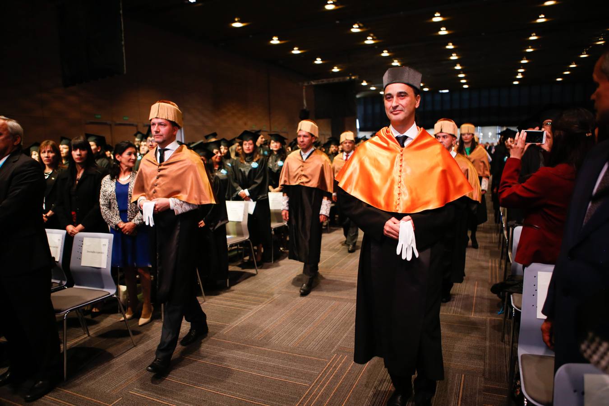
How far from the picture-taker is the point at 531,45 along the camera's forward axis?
1337 cm

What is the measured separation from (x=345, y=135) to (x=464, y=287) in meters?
3.70

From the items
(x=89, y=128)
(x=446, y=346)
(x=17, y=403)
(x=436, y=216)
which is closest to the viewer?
(x=436, y=216)

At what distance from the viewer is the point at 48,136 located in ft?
26.5

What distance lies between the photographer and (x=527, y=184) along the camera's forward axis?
245 cm

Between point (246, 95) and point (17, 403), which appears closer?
point (17, 403)

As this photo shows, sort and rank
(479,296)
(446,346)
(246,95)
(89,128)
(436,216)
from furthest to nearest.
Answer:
1. (246,95)
2. (89,128)
3. (479,296)
4. (446,346)
5. (436,216)

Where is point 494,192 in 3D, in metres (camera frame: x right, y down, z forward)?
(3.41, -0.19, 7.11)

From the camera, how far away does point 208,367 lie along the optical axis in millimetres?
3000

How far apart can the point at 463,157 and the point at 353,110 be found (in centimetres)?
1163

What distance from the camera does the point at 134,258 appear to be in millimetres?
3871

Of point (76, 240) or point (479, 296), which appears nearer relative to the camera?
point (76, 240)

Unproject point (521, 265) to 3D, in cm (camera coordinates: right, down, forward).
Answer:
(163, 47, 299)

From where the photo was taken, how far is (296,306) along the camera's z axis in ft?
13.8

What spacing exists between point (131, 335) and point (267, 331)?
116 cm

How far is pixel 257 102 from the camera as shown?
1463cm

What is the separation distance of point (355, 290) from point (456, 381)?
2080mm

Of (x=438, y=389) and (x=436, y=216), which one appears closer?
(x=436, y=216)

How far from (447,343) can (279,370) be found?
1.41 meters

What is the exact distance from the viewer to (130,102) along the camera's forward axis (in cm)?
982

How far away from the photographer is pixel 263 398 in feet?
8.49

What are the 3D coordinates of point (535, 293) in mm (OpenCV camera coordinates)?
(1258, 493, 2164)

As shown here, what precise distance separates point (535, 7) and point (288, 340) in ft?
33.8
